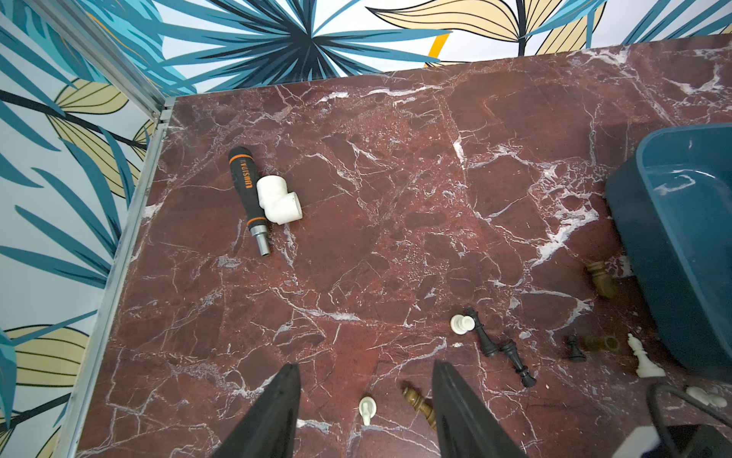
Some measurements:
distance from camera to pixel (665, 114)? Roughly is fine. 36 cm
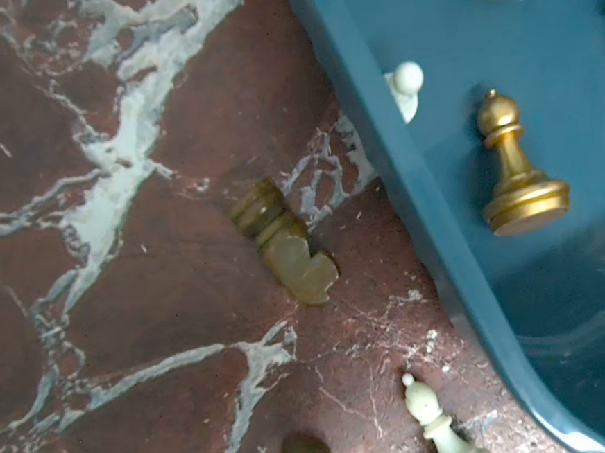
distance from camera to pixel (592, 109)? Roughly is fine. 15 cm
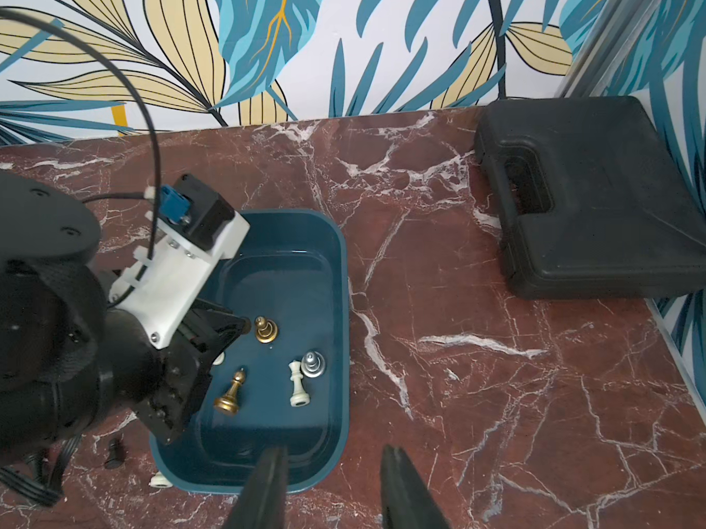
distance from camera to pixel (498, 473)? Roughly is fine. 33 cm
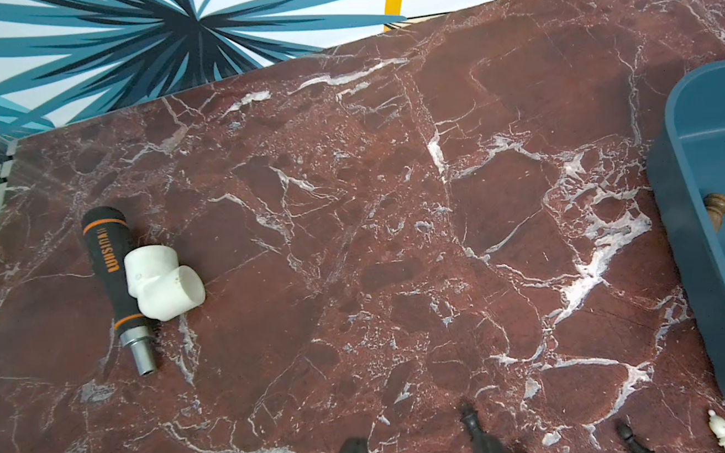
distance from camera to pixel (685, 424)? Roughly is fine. 21 cm
